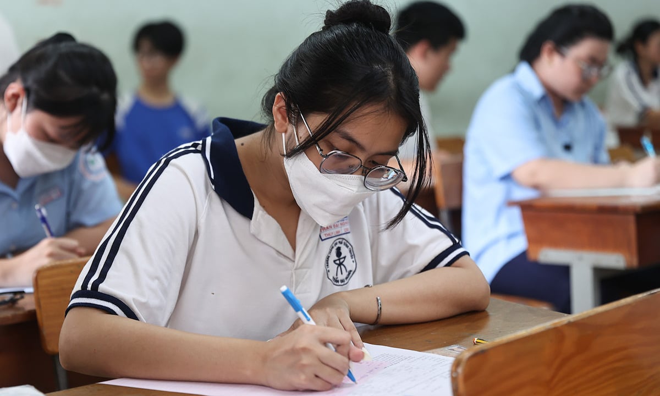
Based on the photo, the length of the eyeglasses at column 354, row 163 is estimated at 0.15 meters.
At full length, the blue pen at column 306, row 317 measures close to 0.13 meters.
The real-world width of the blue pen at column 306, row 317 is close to 0.01 meters.
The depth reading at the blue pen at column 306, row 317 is 1.18 meters.
